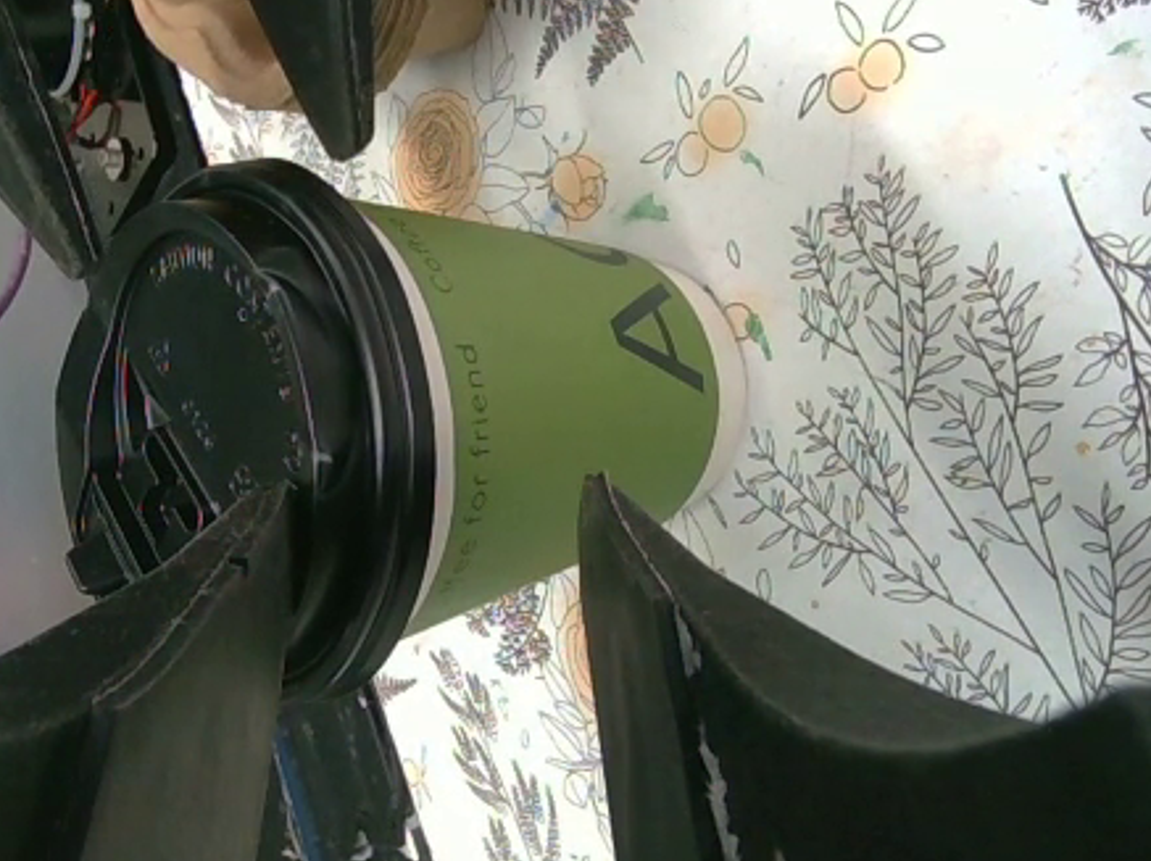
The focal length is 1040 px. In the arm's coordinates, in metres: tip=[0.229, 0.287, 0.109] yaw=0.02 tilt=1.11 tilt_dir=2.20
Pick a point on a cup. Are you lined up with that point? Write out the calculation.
Cup: at (425, 369)
Where the gripper would land, going straight down: (441, 507)
Offset right in the picture ~ -0.002 m
Offset up in the picture ~ 0.020 m
Picture right, in the arm's axes = (cos(yaw), sin(yaw)) = (cos(0.02), sin(0.02)) = (1.000, 0.020)
Picture up, in the arm's axes = (-sin(yaw), cos(yaw)) = (-0.020, 1.000)
Move = offset right * picture right + offset up * picture up = -0.002 * (1.000, 0.020) + 0.020 * (-0.020, 1.000) = (-0.002, 0.020) m
Target = tip + move = (0.229, 0.287) + (-0.002, 0.020) = (0.227, 0.307) m
Distance to move = sqrt((-0.002)**2 + 0.020**2) = 0.02010 m
Lined up (within 0.02 m)? 0.02010 >= 0.02, so no
